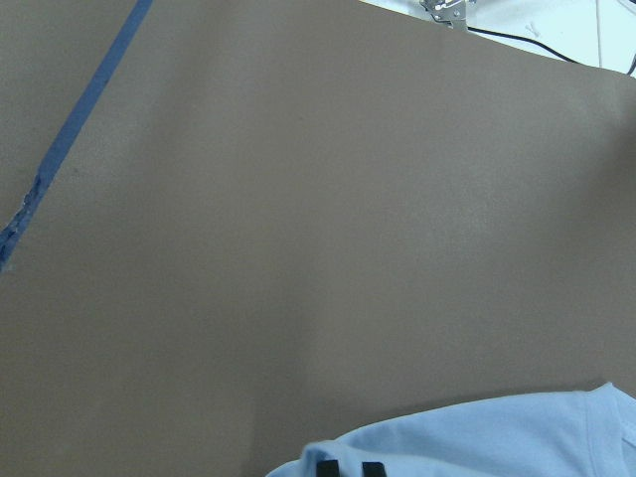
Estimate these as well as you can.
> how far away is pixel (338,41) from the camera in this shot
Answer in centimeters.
31.5 cm
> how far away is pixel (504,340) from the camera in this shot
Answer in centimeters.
24.8 cm
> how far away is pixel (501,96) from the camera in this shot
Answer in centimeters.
31.7 cm
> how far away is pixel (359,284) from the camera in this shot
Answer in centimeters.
24.8 cm
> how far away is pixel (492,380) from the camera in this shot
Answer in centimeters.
23.8 cm
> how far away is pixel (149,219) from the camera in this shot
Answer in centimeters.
24.5 cm
